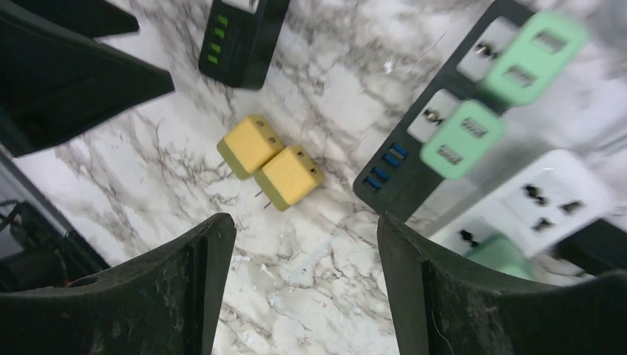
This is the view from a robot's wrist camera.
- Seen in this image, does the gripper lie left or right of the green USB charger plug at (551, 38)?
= left
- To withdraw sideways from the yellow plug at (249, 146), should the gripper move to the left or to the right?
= right
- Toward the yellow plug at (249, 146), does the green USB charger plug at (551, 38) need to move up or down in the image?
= down
